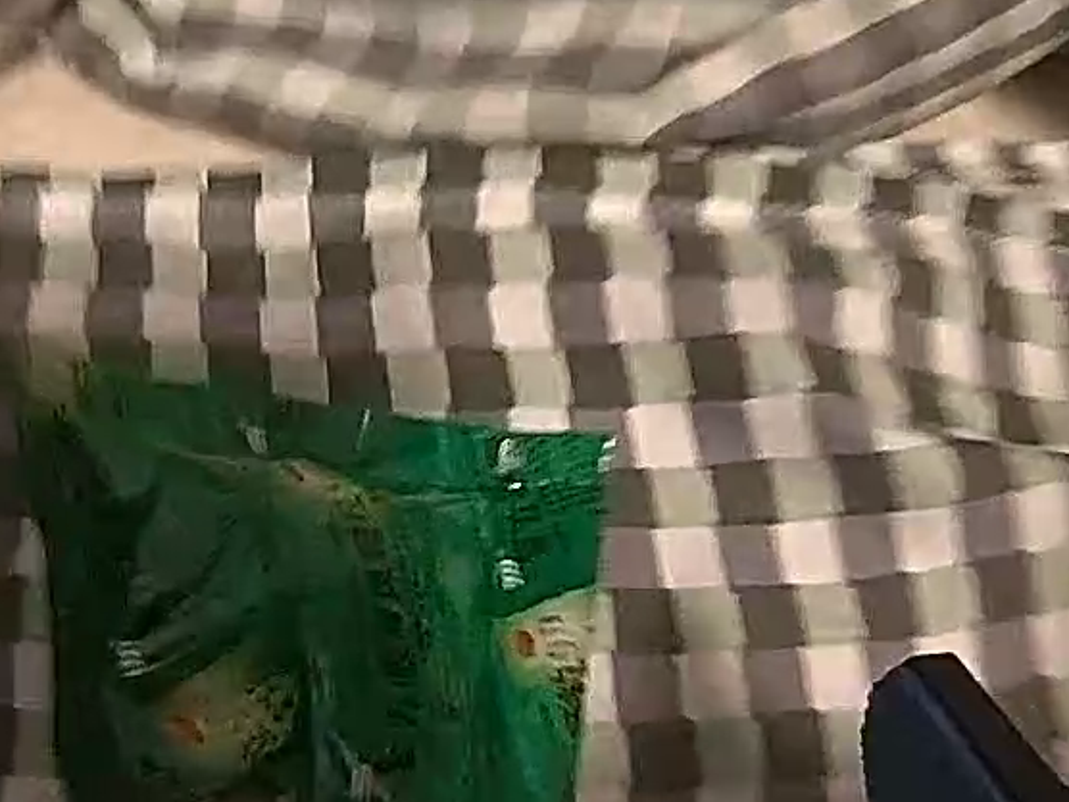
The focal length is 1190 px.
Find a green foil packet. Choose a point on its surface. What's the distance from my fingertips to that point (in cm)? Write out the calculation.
Where the fingertips would meet: pixel (392, 636), depth ≈ 12.9 cm
Green foil packet: pixel (343, 612), depth ≈ 14.3 cm
Forward = object depth − fingertip depth = 14.3 − 12.9 = 1.4 cm
Right of the fingertips ≈ -0.6 cm
Down from the fingertips ≈ 0.1 cm
Straight-line distance = √(forward² + right² + down²) = √(1.4² + (-0.6)² + 0.1²) = 1.5 cm
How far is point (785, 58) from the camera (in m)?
0.183
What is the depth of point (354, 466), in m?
0.162
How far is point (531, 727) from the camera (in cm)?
14.7
